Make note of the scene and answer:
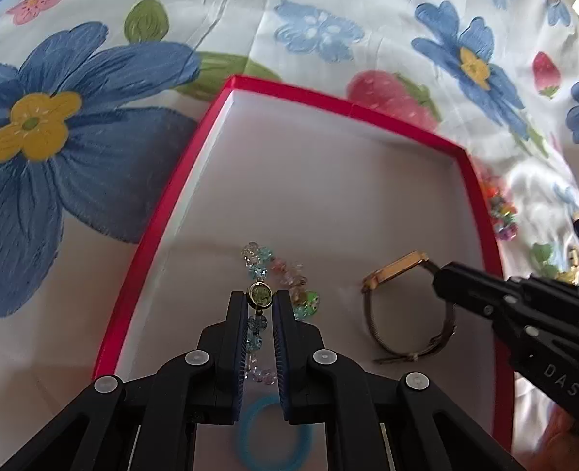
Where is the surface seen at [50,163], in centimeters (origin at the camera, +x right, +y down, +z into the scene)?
(-15.2, -4.5, 14.3)

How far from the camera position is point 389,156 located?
23.1 centimetres

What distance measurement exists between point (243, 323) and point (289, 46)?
0.297 m

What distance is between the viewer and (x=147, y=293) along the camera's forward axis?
132mm

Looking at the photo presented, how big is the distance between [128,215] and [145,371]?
8.2 centimetres

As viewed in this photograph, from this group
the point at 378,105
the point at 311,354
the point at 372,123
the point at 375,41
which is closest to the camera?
the point at 311,354

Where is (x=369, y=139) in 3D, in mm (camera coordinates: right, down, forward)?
(67, -78, 234)

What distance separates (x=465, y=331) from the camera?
16.8 cm

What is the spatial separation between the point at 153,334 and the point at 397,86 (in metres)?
0.323

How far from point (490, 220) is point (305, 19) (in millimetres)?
284

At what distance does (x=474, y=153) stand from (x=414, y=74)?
0.122 meters

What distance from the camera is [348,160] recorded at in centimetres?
21.8

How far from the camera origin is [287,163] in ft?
0.664

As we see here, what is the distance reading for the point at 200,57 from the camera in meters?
0.224

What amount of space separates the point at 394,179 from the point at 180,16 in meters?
0.266

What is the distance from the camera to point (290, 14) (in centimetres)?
27.4

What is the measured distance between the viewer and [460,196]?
0.733 ft

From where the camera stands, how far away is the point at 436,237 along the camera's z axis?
0.664 ft

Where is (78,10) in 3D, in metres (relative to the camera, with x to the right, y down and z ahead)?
(-0.227, -0.251, 0.199)

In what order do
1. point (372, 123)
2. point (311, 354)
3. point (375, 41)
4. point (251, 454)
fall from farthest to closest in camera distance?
1. point (375, 41)
2. point (372, 123)
3. point (251, 454)
4. point (311, 354)

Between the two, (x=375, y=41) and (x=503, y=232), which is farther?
(x=375, y=41)

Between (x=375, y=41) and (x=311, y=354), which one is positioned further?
(x=375, y=41)
